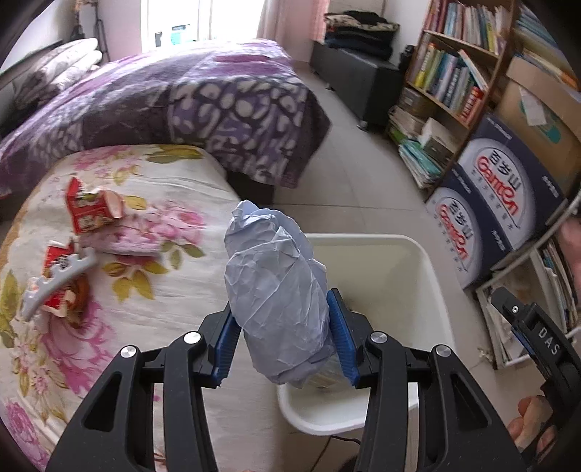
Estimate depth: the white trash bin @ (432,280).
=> 25.5 centimetres
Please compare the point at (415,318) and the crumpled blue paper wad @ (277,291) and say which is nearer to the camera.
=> The crumpled blue paper wad @ (277,291)
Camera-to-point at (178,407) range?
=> 4.2 centimetres
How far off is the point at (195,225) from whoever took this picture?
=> 26.2 centimetres
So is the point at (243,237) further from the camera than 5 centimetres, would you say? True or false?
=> True
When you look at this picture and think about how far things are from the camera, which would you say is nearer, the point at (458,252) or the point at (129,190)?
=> The point at (129,190)
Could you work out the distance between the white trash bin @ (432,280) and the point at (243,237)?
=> 27.4 centimetres
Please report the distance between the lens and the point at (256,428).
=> 14.7 centimetres
